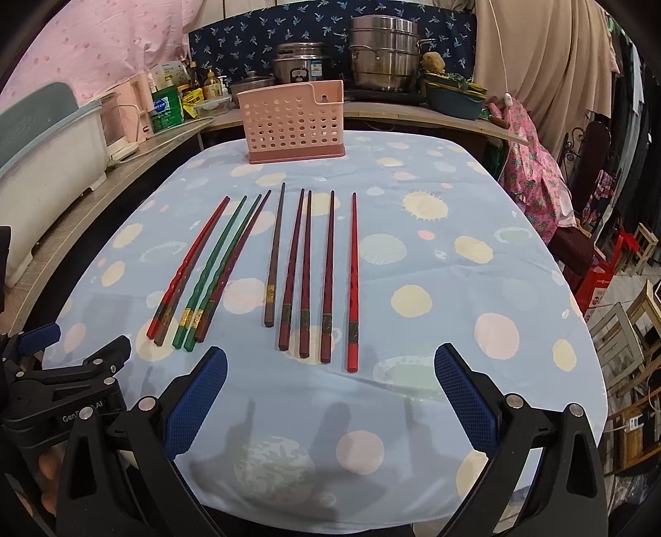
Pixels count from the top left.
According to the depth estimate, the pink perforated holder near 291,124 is 15 in from the camera.
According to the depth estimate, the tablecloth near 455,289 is 8 in from the camera.
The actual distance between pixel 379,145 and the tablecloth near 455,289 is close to 15 in.
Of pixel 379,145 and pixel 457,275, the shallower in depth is pixel 457,275.
